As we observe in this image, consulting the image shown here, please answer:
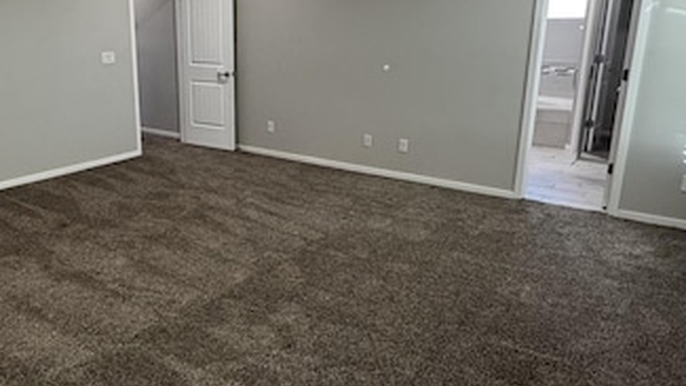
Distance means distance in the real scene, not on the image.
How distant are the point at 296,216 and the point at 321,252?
0.70 meters

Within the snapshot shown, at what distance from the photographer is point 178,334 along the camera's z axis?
262cm

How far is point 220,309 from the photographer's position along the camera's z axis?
9.46 ft

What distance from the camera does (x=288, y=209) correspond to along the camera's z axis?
14.6ft

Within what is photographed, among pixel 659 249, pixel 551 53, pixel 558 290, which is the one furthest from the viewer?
pixel 551 53

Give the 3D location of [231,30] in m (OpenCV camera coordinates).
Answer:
(-1.34, -1.91, 5.98)

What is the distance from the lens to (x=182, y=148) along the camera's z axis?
20.8 feet

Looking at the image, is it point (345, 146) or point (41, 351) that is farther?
point (345, 146)

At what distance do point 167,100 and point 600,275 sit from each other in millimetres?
5319

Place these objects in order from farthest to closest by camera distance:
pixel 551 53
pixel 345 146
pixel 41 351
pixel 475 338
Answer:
pixel 551 53 > pixel 345 146 > pixel 475 338 > pixel 41 351

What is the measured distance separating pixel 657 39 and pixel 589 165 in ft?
7.32

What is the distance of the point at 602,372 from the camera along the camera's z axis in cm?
273

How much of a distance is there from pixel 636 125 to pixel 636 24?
0.75 m

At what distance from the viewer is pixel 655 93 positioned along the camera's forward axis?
14.6 ft

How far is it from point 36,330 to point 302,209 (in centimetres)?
238

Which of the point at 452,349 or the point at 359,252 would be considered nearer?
the point at 452,349

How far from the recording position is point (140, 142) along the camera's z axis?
236 inches

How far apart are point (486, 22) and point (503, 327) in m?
2.87

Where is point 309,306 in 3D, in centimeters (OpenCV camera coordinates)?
(-22, 62, 301)

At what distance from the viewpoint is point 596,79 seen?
6.66 metres

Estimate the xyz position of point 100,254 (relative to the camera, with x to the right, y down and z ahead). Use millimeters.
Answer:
(-1659, 420, 3381)

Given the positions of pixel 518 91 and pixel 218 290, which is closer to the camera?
pixel 218 290

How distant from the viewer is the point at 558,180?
577 centimetres
